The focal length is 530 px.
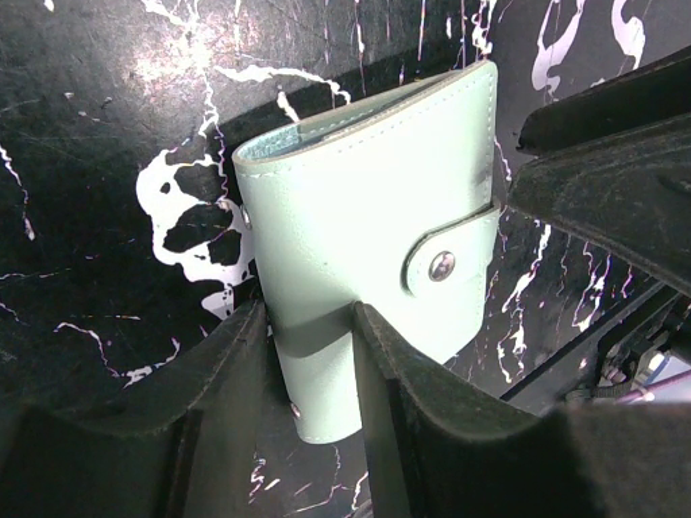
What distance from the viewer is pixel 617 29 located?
0.19 metres

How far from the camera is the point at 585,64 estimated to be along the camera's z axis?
7.39 inches

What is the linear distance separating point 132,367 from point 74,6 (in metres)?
0.09

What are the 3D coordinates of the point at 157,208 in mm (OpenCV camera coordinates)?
(-42, -11, 116)

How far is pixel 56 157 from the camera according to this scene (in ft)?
0.32

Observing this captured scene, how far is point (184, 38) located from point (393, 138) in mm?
52

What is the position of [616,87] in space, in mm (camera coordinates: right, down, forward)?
(77, -49, 153)

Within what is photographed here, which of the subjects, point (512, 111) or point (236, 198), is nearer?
point (236, 198)

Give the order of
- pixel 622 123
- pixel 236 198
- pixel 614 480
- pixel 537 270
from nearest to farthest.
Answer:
1. pixel 614 480
2. pixel 236 198
3. pixel 622 123
4. pixel 537 270

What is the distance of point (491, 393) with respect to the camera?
27.9cm

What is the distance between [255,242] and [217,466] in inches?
2.43

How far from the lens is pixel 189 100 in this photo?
109mm

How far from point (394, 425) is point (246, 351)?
0.141ft

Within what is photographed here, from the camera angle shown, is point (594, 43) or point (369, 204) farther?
point (594, 43)

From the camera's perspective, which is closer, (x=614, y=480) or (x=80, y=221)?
(x=614, y=480)

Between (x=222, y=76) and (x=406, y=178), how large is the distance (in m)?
0.05

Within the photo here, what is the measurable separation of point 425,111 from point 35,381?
0.369 feet

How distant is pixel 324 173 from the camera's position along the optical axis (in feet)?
0.39

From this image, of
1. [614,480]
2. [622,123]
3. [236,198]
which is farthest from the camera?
[622,123]

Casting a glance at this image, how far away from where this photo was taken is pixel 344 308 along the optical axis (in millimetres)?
146

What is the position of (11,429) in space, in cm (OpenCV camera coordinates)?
(-2.1, 1.1, 3.2)

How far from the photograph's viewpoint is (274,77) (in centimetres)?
11.8

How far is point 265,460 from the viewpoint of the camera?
0.19m
